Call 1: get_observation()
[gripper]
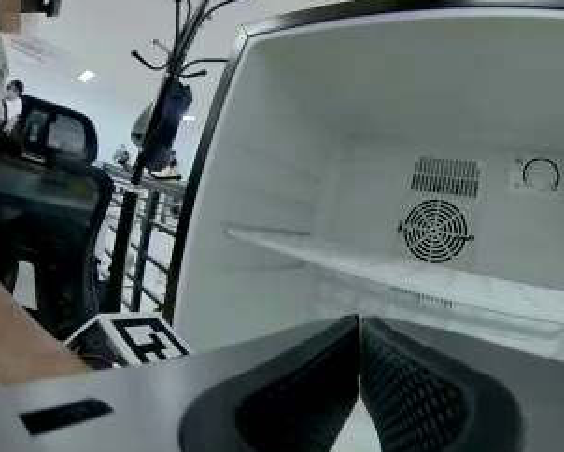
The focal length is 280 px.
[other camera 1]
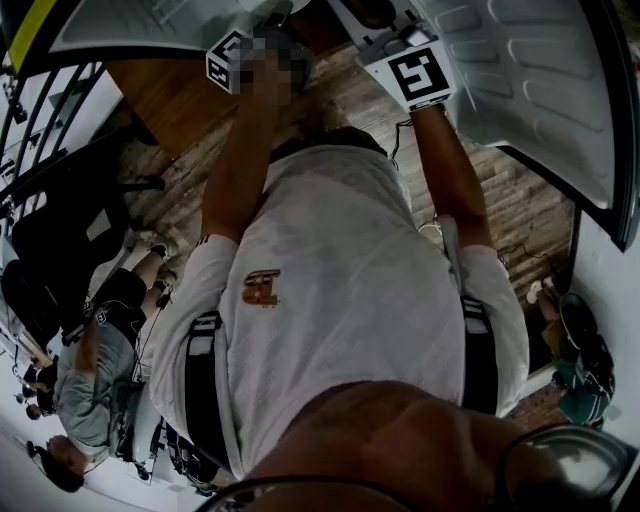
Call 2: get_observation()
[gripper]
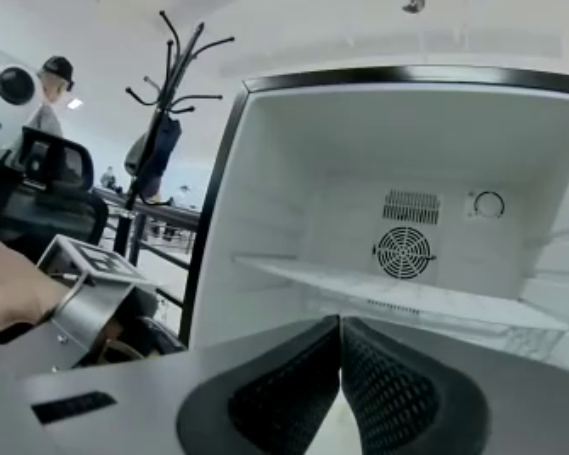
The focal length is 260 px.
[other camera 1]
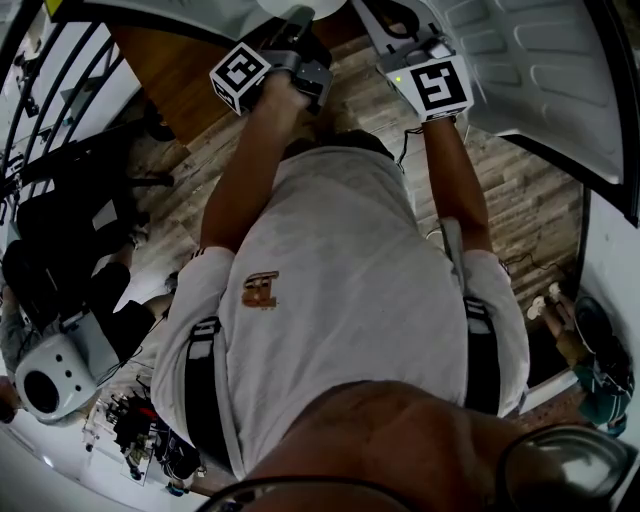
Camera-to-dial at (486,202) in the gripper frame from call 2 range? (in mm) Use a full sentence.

The camera is separated from the dial at (486,202) in the gripper frame from call 2 by 330 millimetres.

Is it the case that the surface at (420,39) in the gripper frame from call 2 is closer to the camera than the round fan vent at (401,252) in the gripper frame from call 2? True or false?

False.

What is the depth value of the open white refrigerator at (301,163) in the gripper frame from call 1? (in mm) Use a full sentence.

The distance between the lens and the open white refrigerator at (301,163) in the gripper frame from call 1 is 416 millimetres.

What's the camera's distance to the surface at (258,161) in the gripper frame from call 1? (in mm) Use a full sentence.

The depth of the surface at (258,161) in the gripper frame from call 1 is 376 millimetres.

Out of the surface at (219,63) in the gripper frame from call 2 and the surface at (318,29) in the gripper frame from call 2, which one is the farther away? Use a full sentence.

Comparing how far the surface at (219,63) in the gripper frame from call 2 and the surface at (318,29) in the gripper frame from call 2 are from the camera, the farther is the surface at (219,63) in the gripper frame from call 2.

